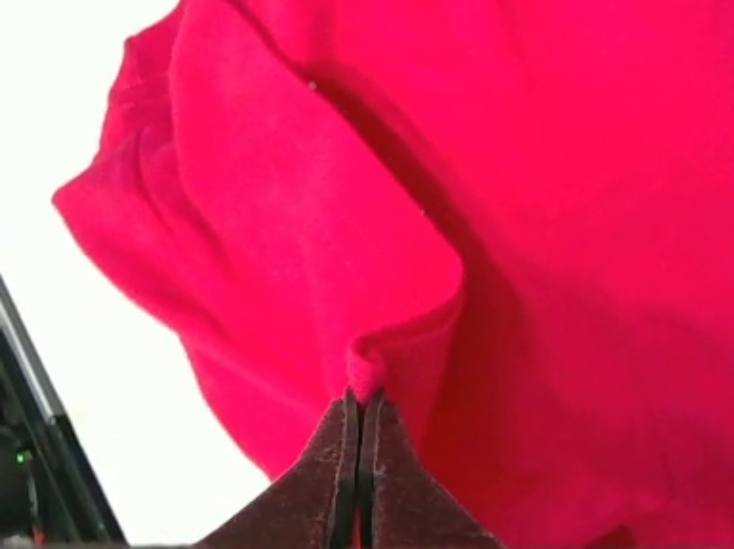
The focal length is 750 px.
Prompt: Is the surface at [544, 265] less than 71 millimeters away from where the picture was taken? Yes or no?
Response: No.

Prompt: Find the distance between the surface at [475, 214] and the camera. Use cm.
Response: About 18.4 centimeters.

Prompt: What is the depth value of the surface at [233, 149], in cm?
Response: About 22.6 centimeters.

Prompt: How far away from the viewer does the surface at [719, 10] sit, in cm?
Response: About 14.0 centimeters.

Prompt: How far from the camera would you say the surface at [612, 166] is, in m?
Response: About 0.159 meters.

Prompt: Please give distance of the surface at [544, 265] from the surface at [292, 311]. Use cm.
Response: About 8.5 centimeters.

